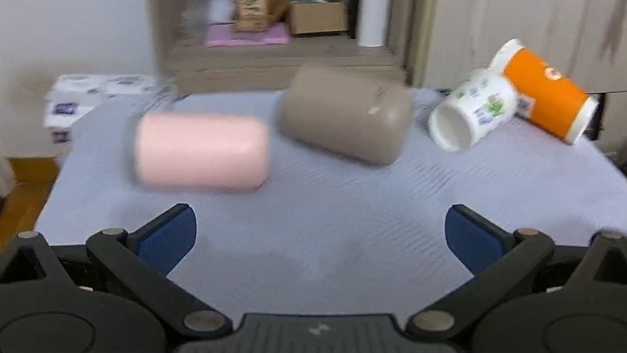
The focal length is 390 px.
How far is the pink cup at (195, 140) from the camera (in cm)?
30.9
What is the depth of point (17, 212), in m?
1.104
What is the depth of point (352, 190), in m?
0.323
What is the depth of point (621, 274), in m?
0.068
